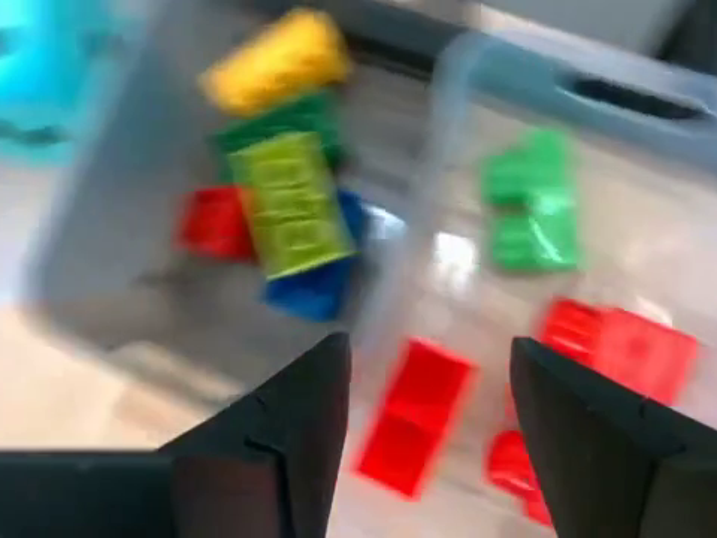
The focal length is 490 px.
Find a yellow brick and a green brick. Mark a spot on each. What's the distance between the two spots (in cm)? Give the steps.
Yellow brick: at (293, 60), depth ≈ 24.1 cm
Green brick: at (306, 112), depth ≈ 24.2 cm
Gap in the image plane ≈ 2.7 cm
Depth gap = 24.2 - 24.1 = 0.1 cm
Straight-line distance = √(gap in the image plane² + depth gap²) = √(2.7² + 0.1²) = 2.7 cm
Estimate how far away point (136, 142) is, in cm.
22.8
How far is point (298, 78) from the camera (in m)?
0.248
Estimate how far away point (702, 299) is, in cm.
22.7
